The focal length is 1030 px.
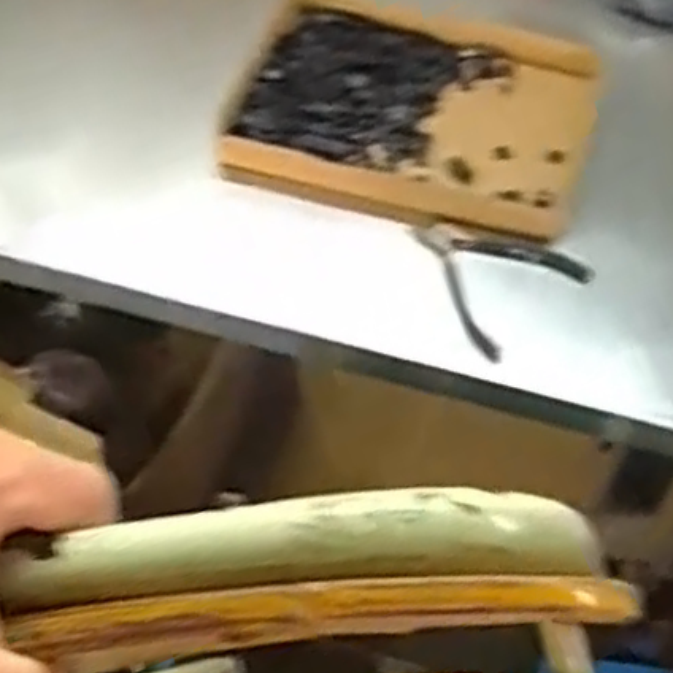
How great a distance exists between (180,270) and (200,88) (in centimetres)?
18.2

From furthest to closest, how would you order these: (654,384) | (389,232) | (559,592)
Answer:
(389,232)
(654,384)
(559,592)

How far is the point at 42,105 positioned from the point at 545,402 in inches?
23.07

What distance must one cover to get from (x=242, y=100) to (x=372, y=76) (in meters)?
0.122

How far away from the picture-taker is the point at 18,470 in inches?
10.52

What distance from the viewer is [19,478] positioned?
26.6 centimetres

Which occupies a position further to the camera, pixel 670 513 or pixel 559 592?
pixel 670 513

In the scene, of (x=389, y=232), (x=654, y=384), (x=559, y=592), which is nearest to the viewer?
(x=559, y=592)

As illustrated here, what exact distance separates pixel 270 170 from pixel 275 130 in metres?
0.043

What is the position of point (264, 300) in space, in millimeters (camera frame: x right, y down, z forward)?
(-62, -30, 910)

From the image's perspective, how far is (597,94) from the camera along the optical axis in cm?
96.9

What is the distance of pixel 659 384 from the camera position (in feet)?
2.634

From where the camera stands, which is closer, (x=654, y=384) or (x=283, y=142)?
(x=654, y=384)

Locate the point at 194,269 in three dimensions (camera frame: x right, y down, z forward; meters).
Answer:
(-0.125, -0.059, 0.933)

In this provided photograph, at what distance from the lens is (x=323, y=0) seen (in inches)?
41.02

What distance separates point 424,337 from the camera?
33.53 inches

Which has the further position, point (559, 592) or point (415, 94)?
point (415, 94)

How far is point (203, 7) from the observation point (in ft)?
3.485

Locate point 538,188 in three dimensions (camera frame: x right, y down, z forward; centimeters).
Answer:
(17.7, -12.9, 90.7)

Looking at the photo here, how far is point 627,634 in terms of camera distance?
115.4cm

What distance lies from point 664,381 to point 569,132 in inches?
10.36

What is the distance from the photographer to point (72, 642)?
0.260m

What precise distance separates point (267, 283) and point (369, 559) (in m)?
0.666
